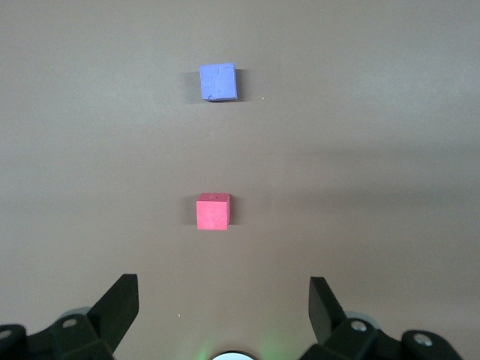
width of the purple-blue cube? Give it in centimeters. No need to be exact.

I'd estimate 6 cm.

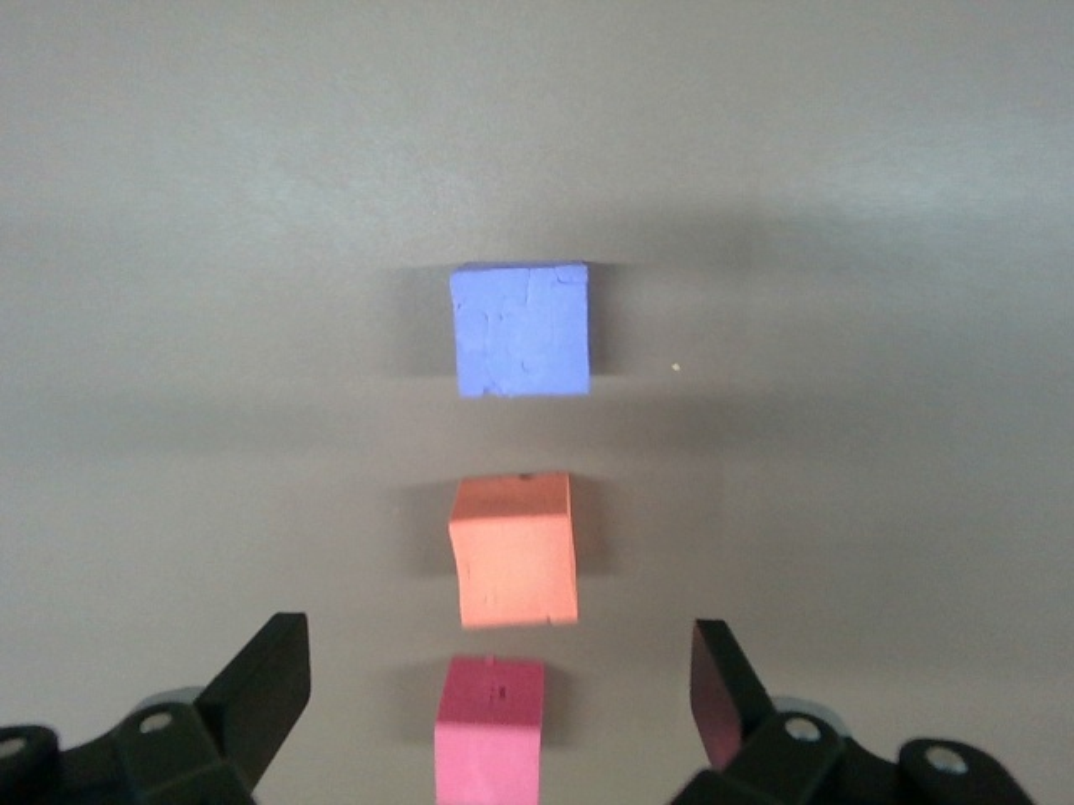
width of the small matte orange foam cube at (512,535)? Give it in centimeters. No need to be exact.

I'd estimate 6 cm.

